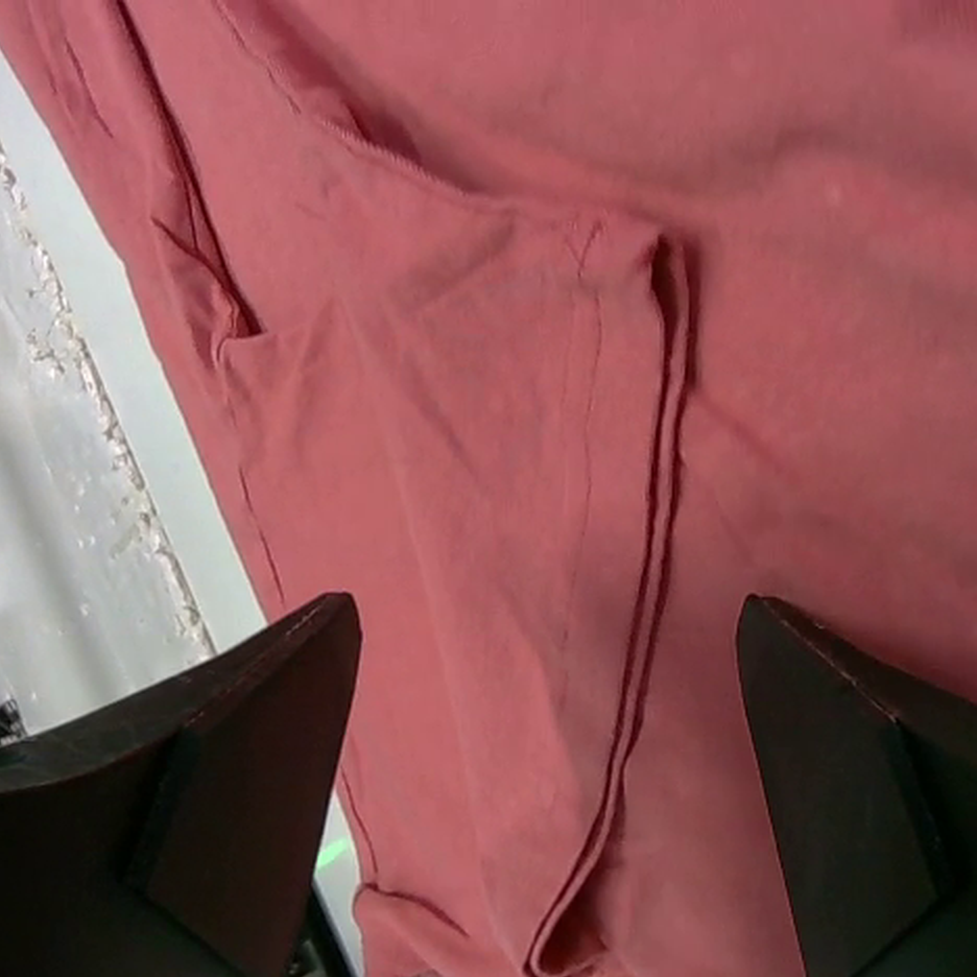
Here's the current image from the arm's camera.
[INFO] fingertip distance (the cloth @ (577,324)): 5 cm.
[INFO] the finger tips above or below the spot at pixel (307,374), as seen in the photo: Below.
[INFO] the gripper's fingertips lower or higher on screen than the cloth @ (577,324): Lower.
